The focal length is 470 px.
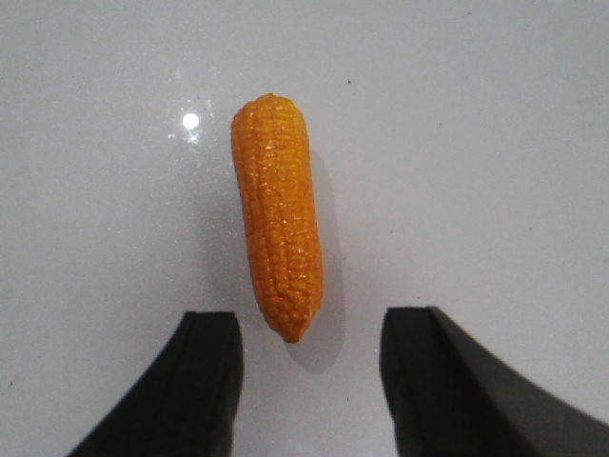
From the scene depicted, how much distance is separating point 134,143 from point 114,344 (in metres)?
0.123

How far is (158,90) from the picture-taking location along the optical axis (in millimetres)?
310

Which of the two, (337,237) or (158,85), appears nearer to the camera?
(337,237)

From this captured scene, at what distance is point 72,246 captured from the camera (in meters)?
0.282

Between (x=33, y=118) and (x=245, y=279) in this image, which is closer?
(x=245, y=279)

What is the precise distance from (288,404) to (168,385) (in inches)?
7.07

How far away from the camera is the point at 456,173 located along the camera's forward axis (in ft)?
0.926

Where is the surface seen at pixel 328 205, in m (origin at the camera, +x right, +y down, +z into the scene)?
(0.016, -0.007, 0.281)

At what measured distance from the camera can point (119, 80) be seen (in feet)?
1.030

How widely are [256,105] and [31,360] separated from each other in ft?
0.621

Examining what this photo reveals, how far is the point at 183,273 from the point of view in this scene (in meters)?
0.273

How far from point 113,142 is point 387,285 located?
192 millimetres

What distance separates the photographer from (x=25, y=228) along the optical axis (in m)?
0.287

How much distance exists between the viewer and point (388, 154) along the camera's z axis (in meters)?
0.288

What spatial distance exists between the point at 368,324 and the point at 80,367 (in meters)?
0.161

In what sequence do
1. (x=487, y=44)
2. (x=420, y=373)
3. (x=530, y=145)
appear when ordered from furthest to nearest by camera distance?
(x=487, y=44) > (x=530, y=145) > (x=420, y=373)

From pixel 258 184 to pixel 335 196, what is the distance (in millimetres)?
59

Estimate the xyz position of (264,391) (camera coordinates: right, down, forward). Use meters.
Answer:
(-0.020, 0.093, 0.253)

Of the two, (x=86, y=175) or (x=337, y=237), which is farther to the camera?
(x=86, y=175)

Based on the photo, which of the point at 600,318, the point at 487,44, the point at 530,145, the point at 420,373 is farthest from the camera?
the point at 487,44

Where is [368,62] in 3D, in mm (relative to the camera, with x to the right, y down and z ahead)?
(44, -101, 308)

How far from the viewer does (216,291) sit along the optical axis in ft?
0.884

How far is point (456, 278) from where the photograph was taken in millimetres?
264
